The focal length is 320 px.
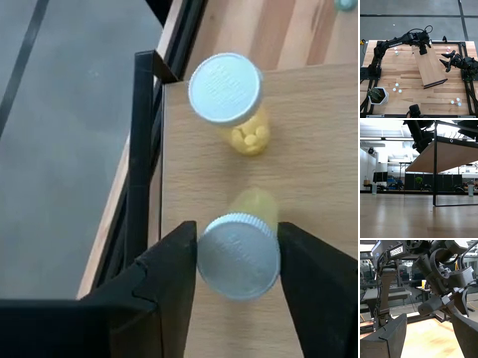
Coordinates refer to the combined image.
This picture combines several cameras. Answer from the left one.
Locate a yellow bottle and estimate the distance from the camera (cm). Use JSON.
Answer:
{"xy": [240, 248], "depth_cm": 9.2}

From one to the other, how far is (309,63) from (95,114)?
1.276m

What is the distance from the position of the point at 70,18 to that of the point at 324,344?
1822mm

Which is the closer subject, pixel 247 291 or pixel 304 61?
pixel 247 291

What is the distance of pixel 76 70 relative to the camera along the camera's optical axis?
1.541 m

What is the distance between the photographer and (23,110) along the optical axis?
5.340 feet

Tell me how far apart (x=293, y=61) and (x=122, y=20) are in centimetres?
138.1

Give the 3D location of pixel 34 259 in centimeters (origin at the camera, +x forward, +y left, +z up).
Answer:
(147.3, 62.7, -35.5)

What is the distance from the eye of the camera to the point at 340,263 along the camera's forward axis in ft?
0.229

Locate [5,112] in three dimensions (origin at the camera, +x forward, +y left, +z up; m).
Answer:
(1.671, 0.845, 0.330)

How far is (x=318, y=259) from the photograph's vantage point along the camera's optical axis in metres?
0.072

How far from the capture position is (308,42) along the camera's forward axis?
11.74 inches

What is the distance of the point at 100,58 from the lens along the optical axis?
1.501 meters

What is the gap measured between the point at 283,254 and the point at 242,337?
7.9 cm

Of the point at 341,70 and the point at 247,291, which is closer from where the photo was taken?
the point at 247,291

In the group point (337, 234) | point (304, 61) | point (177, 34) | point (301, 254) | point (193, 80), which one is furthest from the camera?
point (177, 34)

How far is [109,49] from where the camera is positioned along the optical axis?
58.62 inches

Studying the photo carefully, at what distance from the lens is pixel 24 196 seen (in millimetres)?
1547
